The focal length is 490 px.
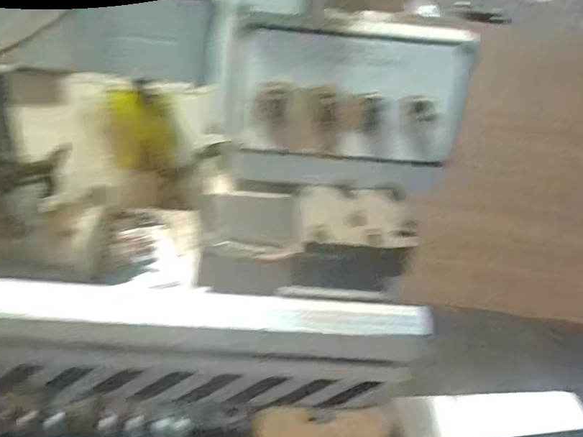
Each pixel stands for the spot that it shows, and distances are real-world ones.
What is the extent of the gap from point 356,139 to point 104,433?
452 millimetres

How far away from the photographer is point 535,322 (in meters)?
1.332

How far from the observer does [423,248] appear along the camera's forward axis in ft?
6.157

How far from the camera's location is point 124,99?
153.3 cm

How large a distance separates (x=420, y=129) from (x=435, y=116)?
0.019 m

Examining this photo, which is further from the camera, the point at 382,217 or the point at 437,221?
the point at 437,221

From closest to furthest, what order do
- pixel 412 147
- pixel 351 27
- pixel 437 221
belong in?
pixel 351 27 → pixel 412 147 → pixel 437 221

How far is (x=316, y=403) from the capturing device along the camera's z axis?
20.60 inches

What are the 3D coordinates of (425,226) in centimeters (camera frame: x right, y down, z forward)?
(48.8, 2.8, 182.2)

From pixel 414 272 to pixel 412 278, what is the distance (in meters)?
0.027

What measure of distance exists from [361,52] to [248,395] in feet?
1.241

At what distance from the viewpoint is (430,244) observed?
181.7 centimetres

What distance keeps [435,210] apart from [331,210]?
131.2 centimetres

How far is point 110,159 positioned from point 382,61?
1295 millimetres

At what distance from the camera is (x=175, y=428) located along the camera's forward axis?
1.914 feet

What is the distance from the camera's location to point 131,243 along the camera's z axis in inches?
38.67

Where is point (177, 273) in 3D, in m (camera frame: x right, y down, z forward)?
(-0.209, 0.101, 0.902)

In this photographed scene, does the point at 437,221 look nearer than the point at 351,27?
No

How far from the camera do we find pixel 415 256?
6.120 feet

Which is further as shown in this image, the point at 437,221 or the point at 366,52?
the point at 437,221

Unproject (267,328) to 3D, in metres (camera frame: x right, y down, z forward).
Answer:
(-0.022, 0.100, 0.449)

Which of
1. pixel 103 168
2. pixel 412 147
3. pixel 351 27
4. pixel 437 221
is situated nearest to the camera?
pixel 351 27

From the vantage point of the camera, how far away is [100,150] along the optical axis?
156.7 cm
